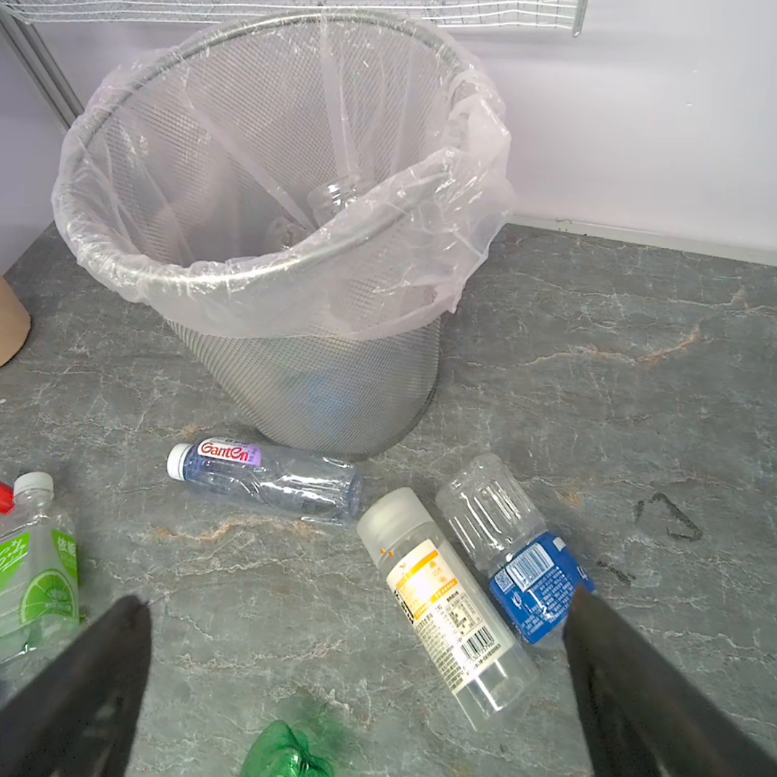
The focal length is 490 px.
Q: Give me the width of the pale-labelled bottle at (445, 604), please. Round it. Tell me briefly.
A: The span of the pale-labelled bottle at (445, 604) from edge to edge is 6 cm.
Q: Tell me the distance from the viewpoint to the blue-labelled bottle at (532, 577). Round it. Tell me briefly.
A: The range from the camera to the blue-labelled bottle at (532, 577) is 34 cm.
